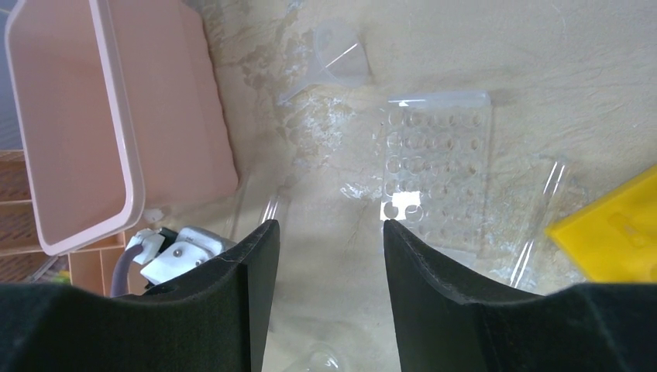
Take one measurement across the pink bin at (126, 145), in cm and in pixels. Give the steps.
Actual size ≈ 23.0 cm
Edge pixels: (21, 130), (218, 96)
Size in pixels = √((218 − 21)² + (130 − 96)²) = 200 px
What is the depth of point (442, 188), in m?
0.289
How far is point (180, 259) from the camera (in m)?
0.237
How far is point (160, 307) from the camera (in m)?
0.047
